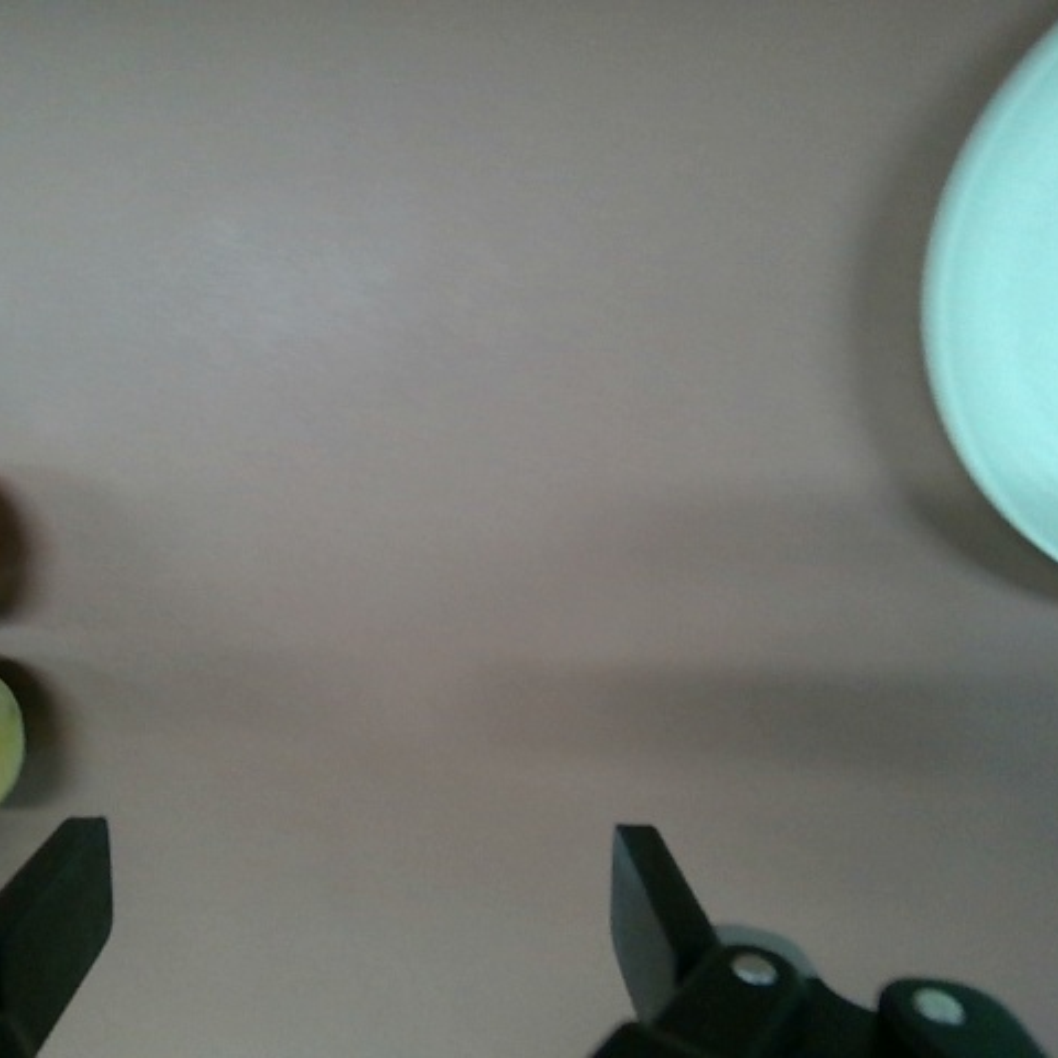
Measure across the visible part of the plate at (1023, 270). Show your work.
True size ≈ 15.8 cm
Edges: (1023, 60), (1023, 534)
Size in the image = 534 - 60 = 474 px
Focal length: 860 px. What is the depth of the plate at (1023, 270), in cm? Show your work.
Distance = focal length · true size / size in the image = 860 · 15.8 / 474 = 28.7 cm
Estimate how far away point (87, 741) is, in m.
0.426
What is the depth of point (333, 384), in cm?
36.7
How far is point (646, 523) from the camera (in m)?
0.349
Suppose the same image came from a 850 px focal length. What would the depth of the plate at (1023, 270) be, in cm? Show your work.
Distance = focal length · true size / size in the image = 850 · 15.8 / 474 = 28.3 cm
